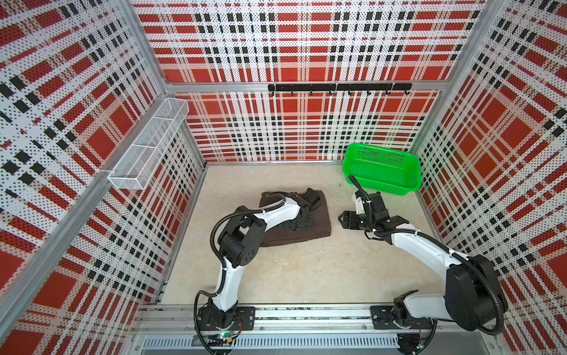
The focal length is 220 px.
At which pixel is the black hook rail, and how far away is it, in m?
(310, 87), 0.908 m
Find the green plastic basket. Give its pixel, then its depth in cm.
(392, 170), 119.5 cm
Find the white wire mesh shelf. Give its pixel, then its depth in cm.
(135, 169), 70.2 cm
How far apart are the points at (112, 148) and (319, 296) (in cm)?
85.8
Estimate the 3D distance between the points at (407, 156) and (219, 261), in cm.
105.3
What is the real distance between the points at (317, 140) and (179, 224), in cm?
83.0
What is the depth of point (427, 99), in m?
0.991
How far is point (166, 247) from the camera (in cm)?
94.0
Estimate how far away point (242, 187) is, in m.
1.136
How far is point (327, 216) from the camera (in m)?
0.987
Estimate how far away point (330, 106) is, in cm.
103.2
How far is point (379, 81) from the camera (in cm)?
92.8
